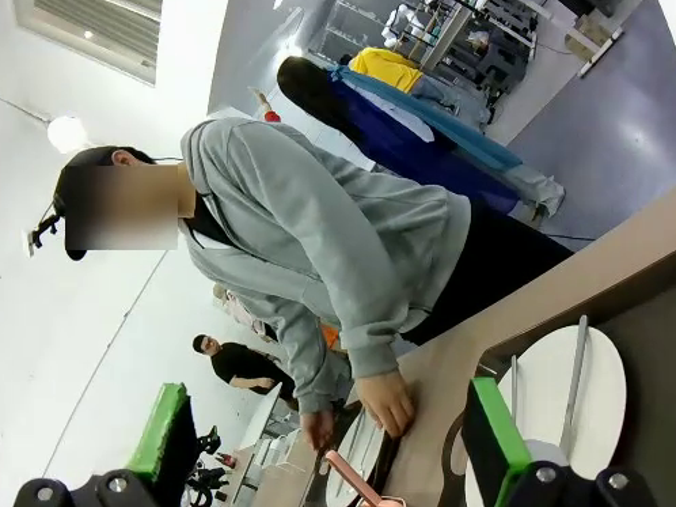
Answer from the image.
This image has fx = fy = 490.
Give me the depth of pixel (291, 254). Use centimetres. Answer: About 99cm
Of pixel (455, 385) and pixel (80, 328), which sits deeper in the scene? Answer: Pixel (80, 328)
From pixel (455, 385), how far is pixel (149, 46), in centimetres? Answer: About 447cm
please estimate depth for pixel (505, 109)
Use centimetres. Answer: About 405cm
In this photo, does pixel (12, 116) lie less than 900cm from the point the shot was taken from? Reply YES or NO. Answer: YES
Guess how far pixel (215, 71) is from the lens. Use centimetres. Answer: About 397cm
